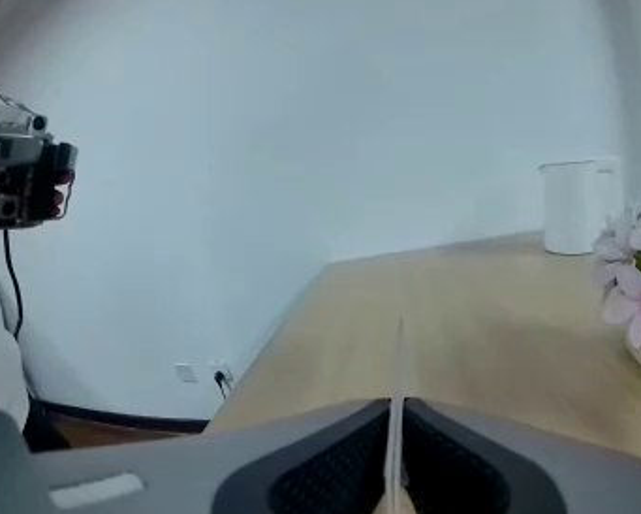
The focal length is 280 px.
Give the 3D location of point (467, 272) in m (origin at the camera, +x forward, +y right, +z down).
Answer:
(0.574, 0.324, 0.034)

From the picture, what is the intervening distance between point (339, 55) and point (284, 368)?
0.894 meters

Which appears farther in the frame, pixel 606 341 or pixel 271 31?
pixel 271 31

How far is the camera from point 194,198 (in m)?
1.046

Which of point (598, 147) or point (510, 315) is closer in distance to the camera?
point (510, 315)

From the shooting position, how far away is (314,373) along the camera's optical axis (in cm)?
36.2

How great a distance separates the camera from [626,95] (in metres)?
0.561

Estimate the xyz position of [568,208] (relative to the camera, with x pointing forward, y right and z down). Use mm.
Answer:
(487, 559, -119)

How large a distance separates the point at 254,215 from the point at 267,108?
14.14 inches

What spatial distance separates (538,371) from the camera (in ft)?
0.754

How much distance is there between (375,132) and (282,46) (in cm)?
43.0

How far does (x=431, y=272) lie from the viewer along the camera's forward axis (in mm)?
635

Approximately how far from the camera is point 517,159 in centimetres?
73.9

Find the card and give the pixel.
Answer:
[397, 424]

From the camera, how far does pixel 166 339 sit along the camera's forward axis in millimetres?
1265

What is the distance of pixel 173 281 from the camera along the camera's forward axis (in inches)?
45.89

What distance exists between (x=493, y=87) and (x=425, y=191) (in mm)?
408
